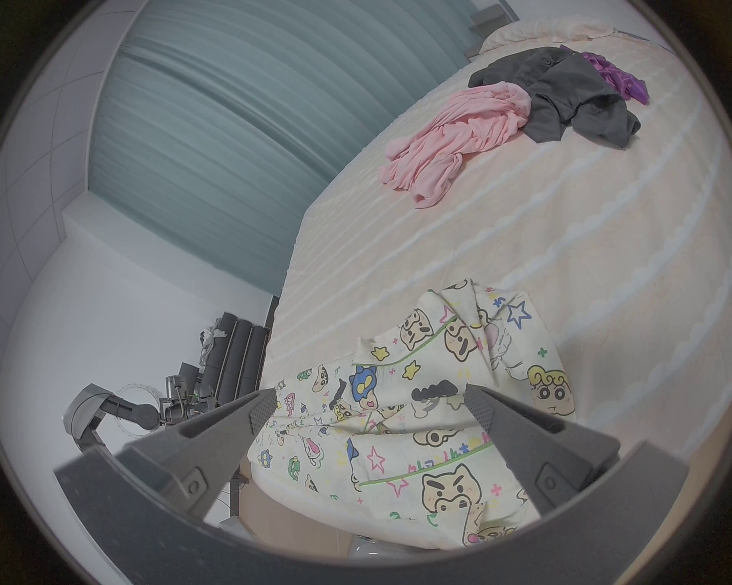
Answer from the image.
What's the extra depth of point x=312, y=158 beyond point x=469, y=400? 120.0 centimetres
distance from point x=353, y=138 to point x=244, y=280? 194.1 centimetres
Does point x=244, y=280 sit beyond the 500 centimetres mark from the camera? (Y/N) N
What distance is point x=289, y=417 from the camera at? 33.6 centimetres
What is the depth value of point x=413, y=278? 28.6 centimetres
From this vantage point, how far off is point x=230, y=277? 200.6 centimetres
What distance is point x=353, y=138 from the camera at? 118.5 centimetres
